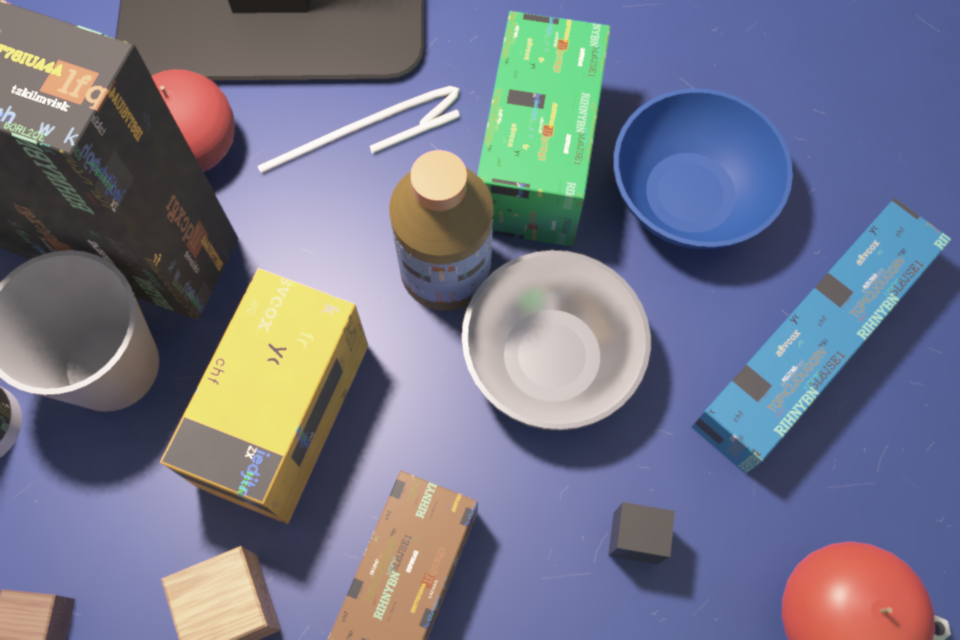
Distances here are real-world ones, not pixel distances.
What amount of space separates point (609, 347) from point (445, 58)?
0.806 feet

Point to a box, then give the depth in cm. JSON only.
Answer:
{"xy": [820, 336], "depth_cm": 59.2}

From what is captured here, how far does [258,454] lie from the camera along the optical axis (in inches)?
20.90

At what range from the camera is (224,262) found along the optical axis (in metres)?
0.645

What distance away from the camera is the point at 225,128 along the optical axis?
639 millimetres

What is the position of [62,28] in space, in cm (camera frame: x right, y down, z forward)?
(-19.4, -13.5, 45.7)

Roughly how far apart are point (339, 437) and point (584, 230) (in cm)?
21.2

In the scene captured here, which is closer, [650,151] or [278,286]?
[278,286]

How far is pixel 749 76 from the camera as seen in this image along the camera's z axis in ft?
2.302

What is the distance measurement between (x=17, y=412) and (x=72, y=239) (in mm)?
124

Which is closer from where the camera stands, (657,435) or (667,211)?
(657,435)

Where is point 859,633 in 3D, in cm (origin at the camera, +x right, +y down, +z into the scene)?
(19.5, 16.1, 50.5)

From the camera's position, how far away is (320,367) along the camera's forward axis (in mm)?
548

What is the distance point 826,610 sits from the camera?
1.688ft

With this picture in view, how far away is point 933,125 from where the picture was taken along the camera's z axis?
689mm

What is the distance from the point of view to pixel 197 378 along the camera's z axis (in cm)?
62.3

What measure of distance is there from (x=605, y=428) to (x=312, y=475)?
183 millimetres

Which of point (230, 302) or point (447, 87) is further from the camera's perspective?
point (447, 87)
